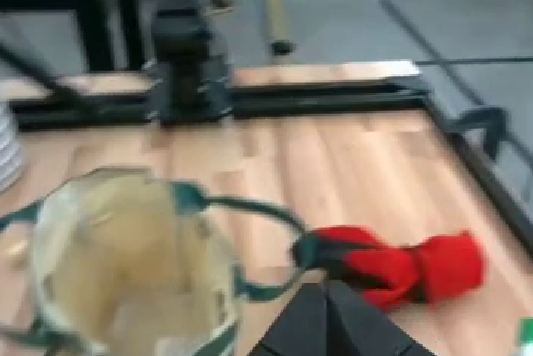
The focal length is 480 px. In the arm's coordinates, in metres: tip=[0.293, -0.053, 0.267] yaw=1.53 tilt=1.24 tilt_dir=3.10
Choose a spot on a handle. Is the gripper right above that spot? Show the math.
Handle: at (36, 335)
Going straight down, the gripper lands: below the picture
Gap right in the picture ≈ -0.155 m
Gap up in the picture ≈ 0.106 m
Picture right, in the arm's axes = (cos(yaw), sin(yaw)) = (cos(1.53), sin(1.53)) = (0.041, 0.999)
Picture up, in the arm's axes = (-sin(yaw), cos(yaw)) = (-0.999, 0.041)
Move = gap right × picture right + gap up × picture up = -0.155 × (0.041, 0.999) + 0.106 × (-0.999, 0.041) = (-0.112, -0.150) m
New position = tip + move = (0.293, -0.053) + (-0.112, -0.150) = (0.181, -0.203) m
Length of the move = √((-0.112)² + (-0.150)²) = 0.187 m
Lined up (within 0.02 m)? 0.187 ≥ 0.02, so no
